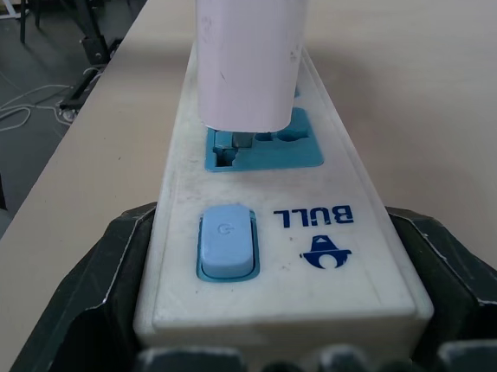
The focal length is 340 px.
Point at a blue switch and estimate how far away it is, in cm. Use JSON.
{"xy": [226, 231], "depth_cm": 7.2}
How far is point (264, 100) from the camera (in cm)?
7.2
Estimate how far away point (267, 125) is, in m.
0.076
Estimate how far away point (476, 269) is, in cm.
6.1
